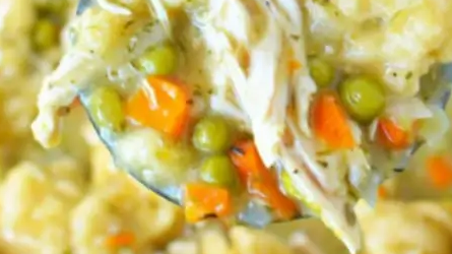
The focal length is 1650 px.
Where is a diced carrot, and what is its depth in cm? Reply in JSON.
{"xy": [261, 180], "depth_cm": 35.5}
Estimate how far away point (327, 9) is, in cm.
34.9
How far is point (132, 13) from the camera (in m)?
0.350
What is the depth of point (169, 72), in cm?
34.8
